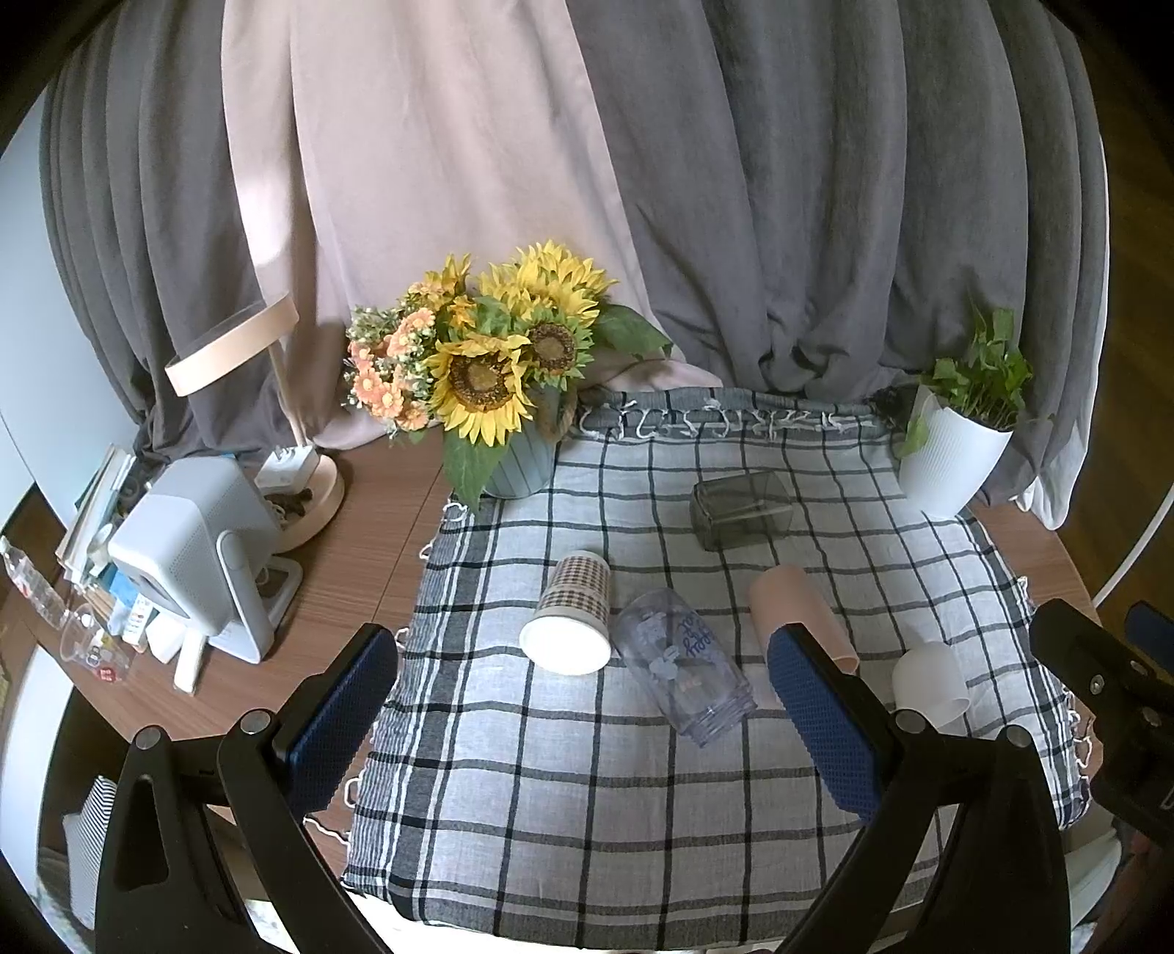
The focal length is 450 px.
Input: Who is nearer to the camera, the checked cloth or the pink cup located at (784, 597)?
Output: The checked cloth.
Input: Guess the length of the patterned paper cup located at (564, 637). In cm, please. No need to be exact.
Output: 10cm.
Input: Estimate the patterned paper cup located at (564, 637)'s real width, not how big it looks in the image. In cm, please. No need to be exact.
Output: 6cm.
